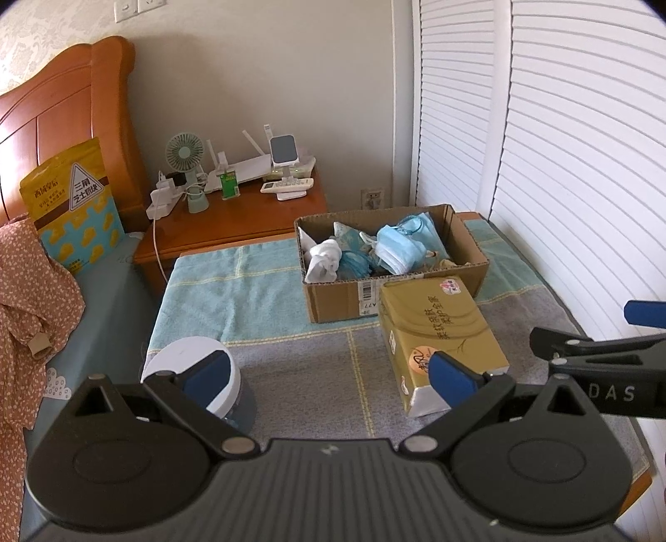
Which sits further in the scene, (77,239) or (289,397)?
(77,239)

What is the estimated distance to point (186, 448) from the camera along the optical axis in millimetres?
54

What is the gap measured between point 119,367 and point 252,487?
27.11 inches

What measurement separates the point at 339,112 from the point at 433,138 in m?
0.304

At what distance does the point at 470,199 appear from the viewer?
0.662 m

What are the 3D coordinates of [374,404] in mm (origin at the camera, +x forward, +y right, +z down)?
(284, 44, 122)

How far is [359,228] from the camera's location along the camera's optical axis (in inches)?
17.08

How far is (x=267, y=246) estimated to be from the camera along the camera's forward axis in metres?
0.496

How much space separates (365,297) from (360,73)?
0.791 metres

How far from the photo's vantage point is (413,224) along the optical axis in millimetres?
420

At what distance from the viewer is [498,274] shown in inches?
15.75

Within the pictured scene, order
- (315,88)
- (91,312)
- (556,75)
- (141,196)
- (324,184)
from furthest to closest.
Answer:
(324,184) → (315,88) → (141,196) → (91,312) → (556,75)

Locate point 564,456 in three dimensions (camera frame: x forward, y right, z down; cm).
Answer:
(4.4, 5.0, 3.8)

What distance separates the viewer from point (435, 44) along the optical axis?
0.604m

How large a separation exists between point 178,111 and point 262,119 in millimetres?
274

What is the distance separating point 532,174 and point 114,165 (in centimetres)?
94.2

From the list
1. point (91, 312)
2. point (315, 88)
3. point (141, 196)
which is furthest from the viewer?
point (315, 88)

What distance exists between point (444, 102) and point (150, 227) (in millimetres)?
833

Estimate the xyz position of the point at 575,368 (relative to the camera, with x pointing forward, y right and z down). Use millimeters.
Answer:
(85, 92, 33)

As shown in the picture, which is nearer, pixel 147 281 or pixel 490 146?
pixel 490 146

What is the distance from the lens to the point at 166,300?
16.47 inches

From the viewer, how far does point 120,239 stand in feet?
2.367
